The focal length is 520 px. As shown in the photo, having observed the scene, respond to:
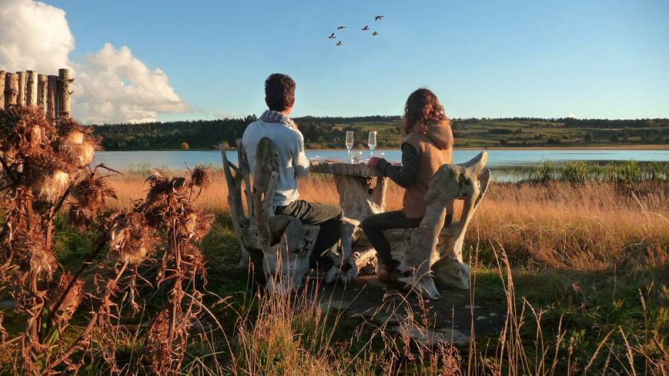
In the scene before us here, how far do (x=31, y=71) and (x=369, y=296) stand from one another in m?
8.61

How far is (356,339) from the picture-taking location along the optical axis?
3.42 metres

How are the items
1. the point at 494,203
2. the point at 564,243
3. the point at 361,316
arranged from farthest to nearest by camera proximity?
the point at 494,203
the point at 564,243
the point at 361,316

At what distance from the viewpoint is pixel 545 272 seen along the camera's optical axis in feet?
17.3

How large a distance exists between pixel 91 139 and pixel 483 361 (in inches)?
88.0

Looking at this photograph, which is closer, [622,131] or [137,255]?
[137,255]

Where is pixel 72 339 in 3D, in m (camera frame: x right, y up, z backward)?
(-1.72, -1.00, -3.41)

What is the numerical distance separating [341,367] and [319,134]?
2544cm

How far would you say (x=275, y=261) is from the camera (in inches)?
168

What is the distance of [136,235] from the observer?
1.82m

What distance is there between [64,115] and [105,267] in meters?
3.20

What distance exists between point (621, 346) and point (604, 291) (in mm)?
1330

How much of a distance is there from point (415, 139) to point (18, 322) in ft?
10.8

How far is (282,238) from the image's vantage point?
4191mm

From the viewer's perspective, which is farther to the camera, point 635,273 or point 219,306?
point 635,273

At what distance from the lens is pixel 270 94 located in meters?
4.26

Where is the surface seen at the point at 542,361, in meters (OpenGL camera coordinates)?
(0.92, -0.77, -2.31)

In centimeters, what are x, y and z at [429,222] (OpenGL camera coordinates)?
(76, -28, -418)

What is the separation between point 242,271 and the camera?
195 inches

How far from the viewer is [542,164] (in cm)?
1950

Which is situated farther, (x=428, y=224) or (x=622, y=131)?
(x=622, y=131)

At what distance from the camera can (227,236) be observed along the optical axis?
6.22 meters

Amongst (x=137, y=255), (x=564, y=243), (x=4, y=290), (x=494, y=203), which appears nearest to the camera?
(x=137, y=255)
